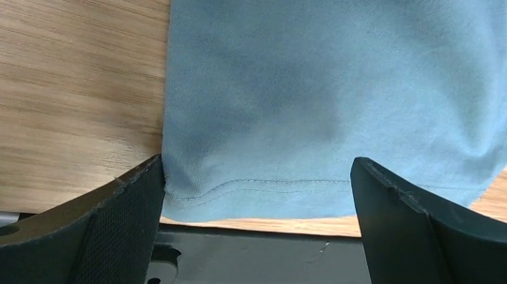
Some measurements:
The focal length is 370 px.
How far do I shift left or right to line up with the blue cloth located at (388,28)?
right 0.050 metres
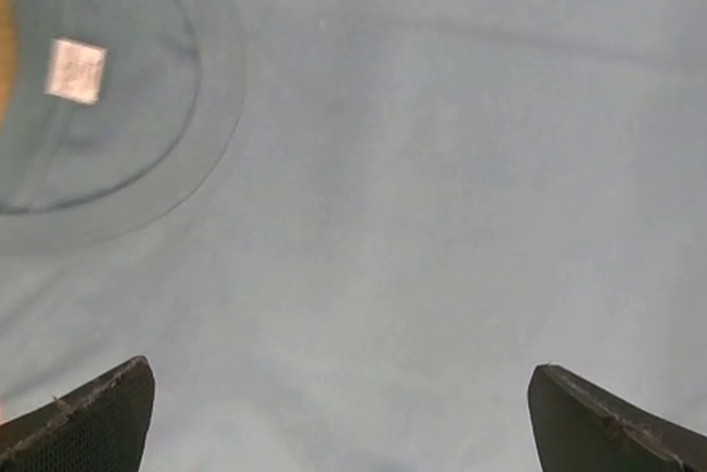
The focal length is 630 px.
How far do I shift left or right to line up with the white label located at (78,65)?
left 0.128 metres
